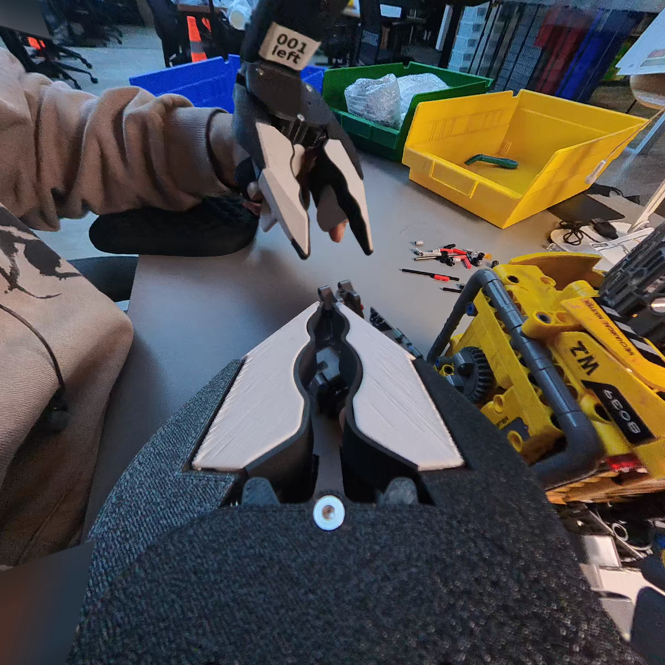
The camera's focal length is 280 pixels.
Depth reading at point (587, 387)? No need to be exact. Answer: 9 cm
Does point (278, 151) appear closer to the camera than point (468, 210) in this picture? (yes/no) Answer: yes
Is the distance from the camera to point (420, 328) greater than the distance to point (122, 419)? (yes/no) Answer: yes
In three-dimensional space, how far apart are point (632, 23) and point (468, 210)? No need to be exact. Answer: 492 cm
